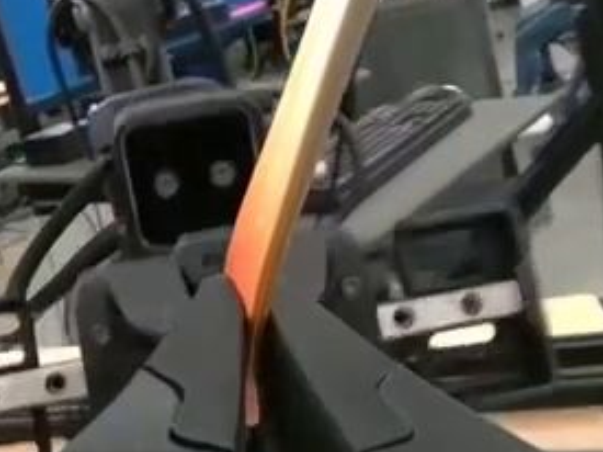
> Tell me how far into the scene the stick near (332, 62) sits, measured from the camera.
The camera is 8.7 centimetres from the stick near (332, 62).
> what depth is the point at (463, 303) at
Depth: 22.9 centimetres.
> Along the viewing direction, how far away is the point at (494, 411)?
I'd say 60.6 centimetres.
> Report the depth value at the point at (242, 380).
That's 7.8 centimetres.
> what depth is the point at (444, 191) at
That's 94.7 centimetres.
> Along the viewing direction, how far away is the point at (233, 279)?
The point at (233, 279) sits about 10.2 centimetres away.
